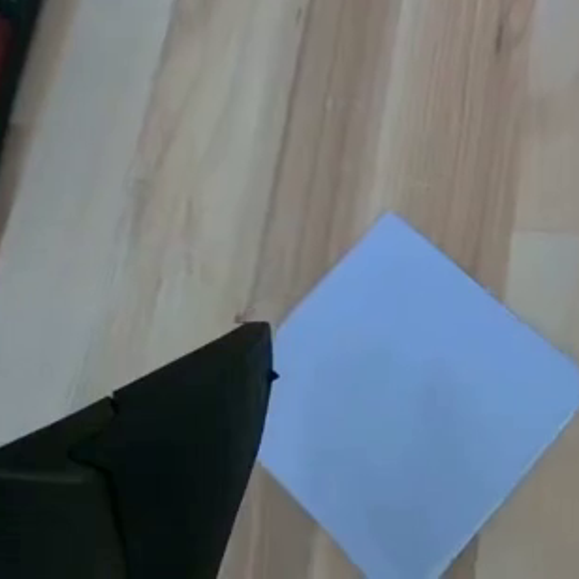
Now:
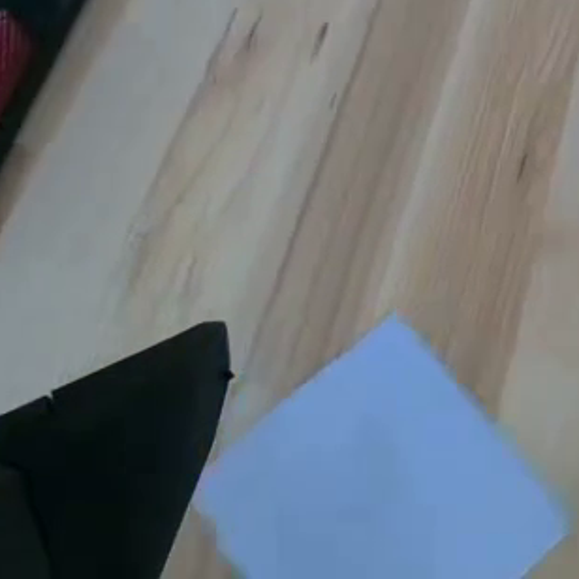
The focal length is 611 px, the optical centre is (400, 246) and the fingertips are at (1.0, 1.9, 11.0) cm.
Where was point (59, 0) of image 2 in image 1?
out of view
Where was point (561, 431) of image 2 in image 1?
[569, 300]
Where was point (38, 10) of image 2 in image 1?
out of view
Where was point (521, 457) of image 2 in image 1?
[532, 333]
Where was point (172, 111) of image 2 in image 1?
[147, 60]
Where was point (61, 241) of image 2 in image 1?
[67, 205]
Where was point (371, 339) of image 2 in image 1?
[369, 239]
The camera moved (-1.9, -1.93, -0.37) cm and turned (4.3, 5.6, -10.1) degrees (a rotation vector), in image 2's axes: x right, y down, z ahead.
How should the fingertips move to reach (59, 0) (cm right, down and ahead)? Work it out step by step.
Same point in image 1: out of view, so can't triangulate
Depth by eye ≈ 22.8 cm
Right of the camera ≈ -12.9 cm
Down from the camera ≈ -9.3 cm
Offset = (right, down, depth) - fingertips = (-12.9, -9.3, 22.8) - (1.0, 1.9, 11.0) = (-13.9, -11.2, 11.8) cm
Between the fingers? no
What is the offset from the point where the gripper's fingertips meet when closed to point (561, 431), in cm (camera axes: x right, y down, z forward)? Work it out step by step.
Same point in image 1: (569, 300)
Lens distortion: small
Without the rotation = (569, 300) rotated by (-4.3, -5.6, 10.1) degrees = (492, 368)
Shift in x = 492 - 561 = -69 px
Pixels from centre = 492 - 400 = 92 px
Depth = (focal length · move right - pixels from centre · move ahead) / shift = (611 · (-1.9) - 92 · (-0.37)) / (-69) = (-1160.9 - (-34.04)) / (-69) = -1126.86 / (-69) = 16.3 cm
Right of the camera = (x - centre x) · depth / focal length = (561 - 400) · 16.3 / 611 = 4.3 cm
Down from the camera = (y - centre y) · depth / focal length = (431 - 246) · 16.3 / 611 = 4.9 cm
Offset = (right, down, depth) - fingertips = (4.3, 4.9, 16.3) - (1.0, 1.9, 11.0) = (3.3, 3.0, 5.3) cm
Between the fingers? no
